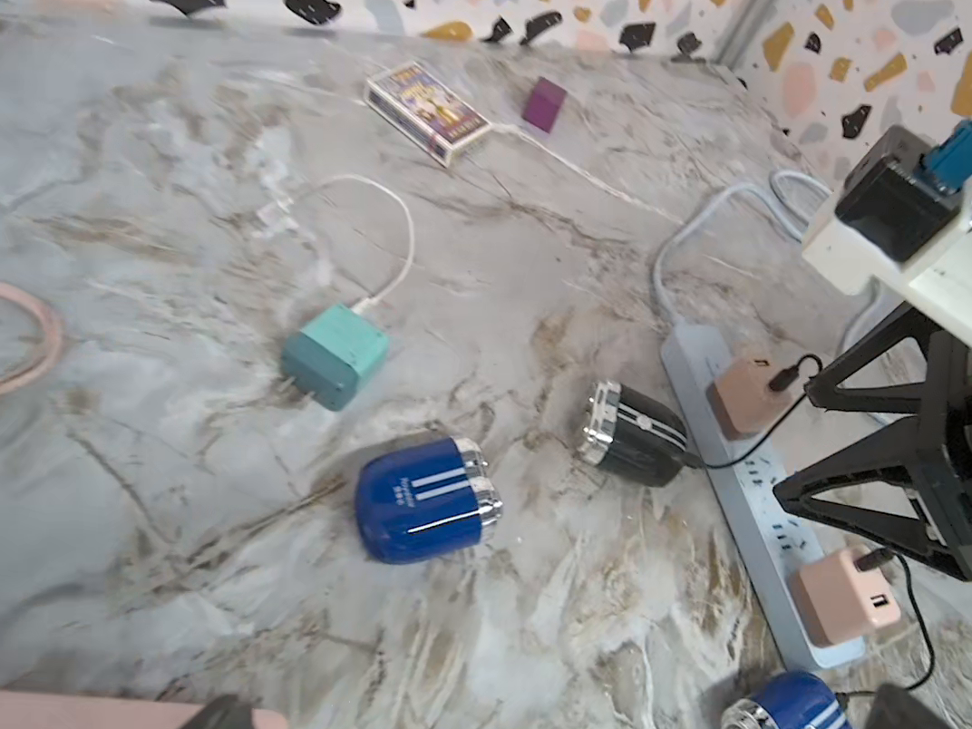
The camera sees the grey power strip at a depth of 15.5 inches.
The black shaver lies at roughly 14.7 inches from the camera.
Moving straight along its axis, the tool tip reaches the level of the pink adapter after 11.2 inches.
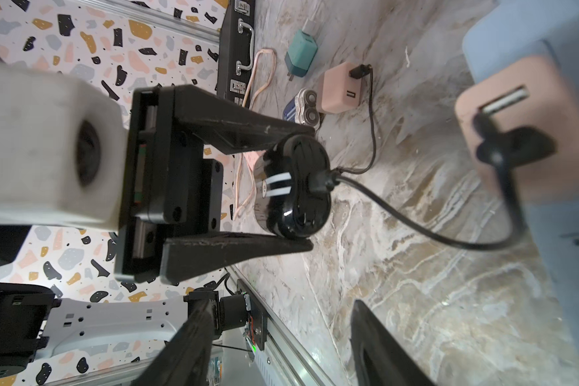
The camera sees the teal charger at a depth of 12.5 inches.
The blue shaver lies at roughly 11.2 inches from the camera.
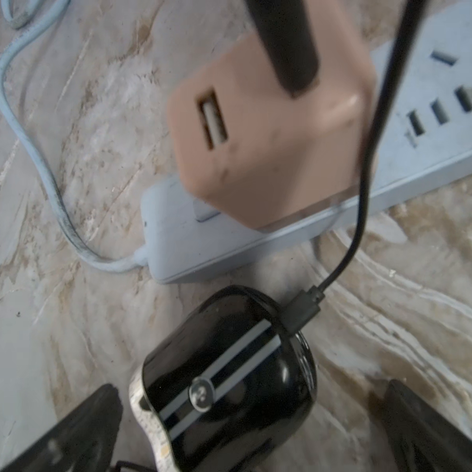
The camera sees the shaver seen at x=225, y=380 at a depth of 3.4 inches.
